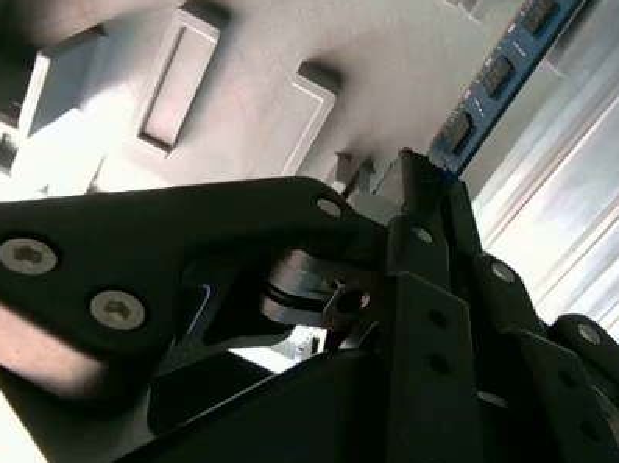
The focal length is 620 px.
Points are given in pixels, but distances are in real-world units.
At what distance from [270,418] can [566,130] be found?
0.700 feet

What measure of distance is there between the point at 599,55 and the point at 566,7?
110 millimetres

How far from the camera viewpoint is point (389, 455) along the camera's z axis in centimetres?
6.6

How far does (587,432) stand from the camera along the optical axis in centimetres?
8.2

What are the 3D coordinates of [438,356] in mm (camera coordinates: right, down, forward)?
(18, 17, 84)

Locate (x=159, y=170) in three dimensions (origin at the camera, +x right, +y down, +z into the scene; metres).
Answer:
(-0.062, -0.026, 0.270)

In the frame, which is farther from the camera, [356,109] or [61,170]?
[61,170]

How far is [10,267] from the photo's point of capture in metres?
0.076

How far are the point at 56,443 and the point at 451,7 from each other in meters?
0.201

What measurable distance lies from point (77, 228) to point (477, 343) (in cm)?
6.7

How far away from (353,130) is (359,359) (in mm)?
174

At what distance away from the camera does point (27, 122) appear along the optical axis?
0.222 meters

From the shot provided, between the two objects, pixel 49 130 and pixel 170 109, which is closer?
pixel 170 109

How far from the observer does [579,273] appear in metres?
0.276

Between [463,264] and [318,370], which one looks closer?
[318,370]

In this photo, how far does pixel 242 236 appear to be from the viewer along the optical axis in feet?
0.324

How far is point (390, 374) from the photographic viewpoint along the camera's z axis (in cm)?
7.8

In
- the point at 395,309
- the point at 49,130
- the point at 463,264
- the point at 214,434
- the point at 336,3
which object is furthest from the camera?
the point at 49,130

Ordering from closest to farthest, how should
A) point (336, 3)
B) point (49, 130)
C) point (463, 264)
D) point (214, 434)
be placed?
point (214, 434) < point (463, 264) < point (336, 3) < point (49, 130)

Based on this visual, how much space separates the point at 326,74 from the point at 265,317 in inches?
5.88

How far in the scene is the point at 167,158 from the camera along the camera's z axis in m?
0.266

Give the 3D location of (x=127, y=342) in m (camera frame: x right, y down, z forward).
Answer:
(-0.021, 0.013, 0.073)

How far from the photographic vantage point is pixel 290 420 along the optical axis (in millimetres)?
74
